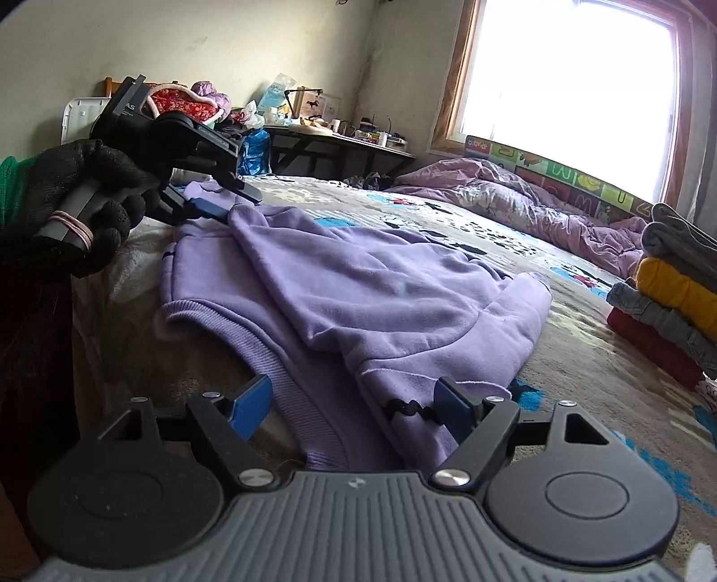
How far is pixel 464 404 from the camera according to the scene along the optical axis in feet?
0.340

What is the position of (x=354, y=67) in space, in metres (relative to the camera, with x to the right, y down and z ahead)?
(0.002, -1.722, 2.029)

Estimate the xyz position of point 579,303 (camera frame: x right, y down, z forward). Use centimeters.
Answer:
(37.6, 0.4, 46.8)

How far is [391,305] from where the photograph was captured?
0.796 ft

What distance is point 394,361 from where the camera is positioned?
0.561 feet

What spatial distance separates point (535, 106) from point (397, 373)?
205.4 cm

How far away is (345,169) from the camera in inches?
93.09

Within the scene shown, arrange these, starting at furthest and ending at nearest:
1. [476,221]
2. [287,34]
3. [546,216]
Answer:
[287,34] > [546,216] > [476,221]

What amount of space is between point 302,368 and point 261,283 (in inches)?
3.60

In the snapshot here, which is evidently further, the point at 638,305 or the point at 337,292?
the point at 638,305

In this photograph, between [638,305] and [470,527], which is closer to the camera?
[470,527]

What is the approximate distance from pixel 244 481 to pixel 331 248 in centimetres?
26.1

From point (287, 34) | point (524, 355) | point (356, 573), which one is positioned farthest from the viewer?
point (287, 34)

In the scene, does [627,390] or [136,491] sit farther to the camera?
[627,390]

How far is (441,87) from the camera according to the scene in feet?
5.880

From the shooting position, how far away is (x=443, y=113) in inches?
72.03

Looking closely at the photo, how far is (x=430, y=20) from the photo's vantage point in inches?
65.64

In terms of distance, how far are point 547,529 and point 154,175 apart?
32.7cm

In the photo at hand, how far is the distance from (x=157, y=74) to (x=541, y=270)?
187.5 centimetres

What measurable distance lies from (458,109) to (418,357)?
213.0 cm

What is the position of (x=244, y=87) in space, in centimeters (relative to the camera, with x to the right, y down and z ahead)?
(-64.4, -124.8, 158.3)

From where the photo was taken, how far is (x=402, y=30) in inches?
71.51

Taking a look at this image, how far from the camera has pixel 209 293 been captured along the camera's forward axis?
0.710 ft
